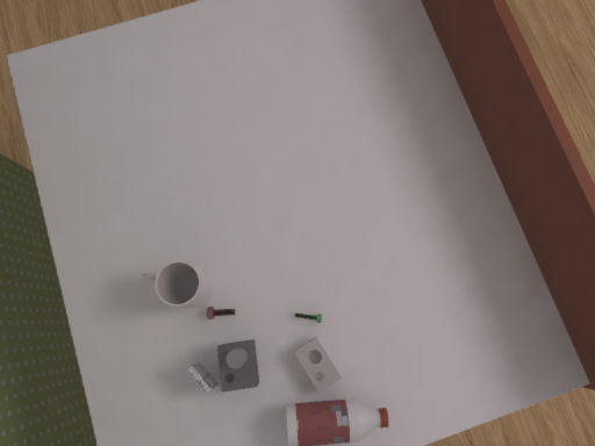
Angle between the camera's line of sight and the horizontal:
78°
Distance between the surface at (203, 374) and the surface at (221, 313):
10.6 centimeters
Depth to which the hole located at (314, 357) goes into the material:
1.3 centimeters
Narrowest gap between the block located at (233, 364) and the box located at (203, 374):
1.3 centimeters
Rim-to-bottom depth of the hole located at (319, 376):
0.7 centimeters
